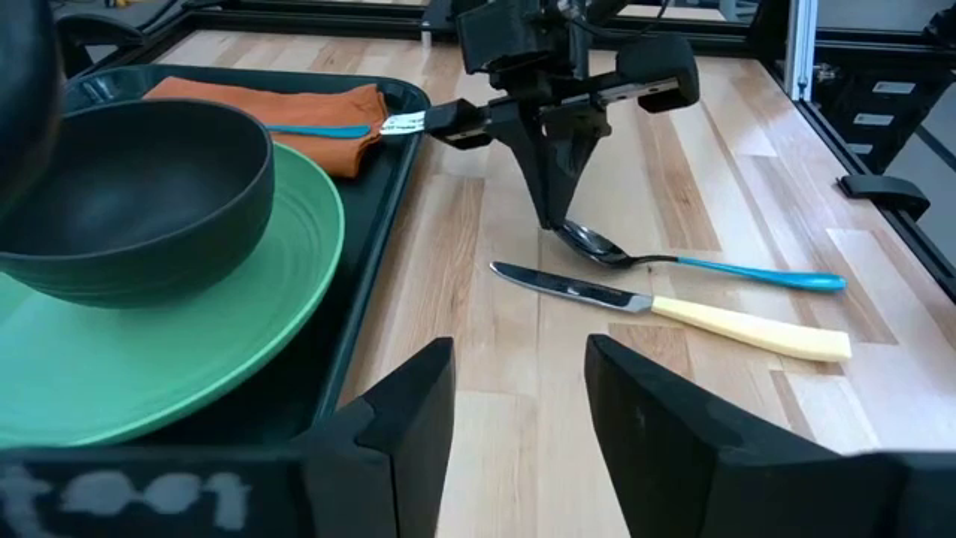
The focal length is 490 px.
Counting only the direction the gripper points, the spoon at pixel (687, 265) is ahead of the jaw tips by 224 millimeters.
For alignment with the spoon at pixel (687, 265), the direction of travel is right.
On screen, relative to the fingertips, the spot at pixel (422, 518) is lower.
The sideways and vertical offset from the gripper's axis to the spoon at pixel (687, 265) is 134 millimeters right and 55 millimeters down.
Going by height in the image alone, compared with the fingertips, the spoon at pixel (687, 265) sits higher.
